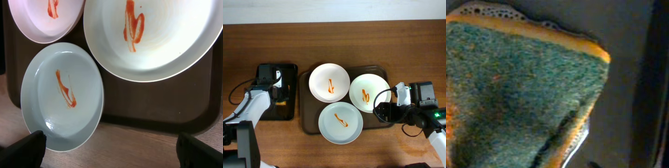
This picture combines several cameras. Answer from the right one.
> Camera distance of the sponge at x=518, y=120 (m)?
0.089m
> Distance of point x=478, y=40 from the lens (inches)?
3.3in
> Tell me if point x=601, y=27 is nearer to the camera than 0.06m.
no
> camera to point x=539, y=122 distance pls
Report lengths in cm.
9.1cm
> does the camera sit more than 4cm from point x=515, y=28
yes
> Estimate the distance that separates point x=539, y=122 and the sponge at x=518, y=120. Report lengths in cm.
0.7cm
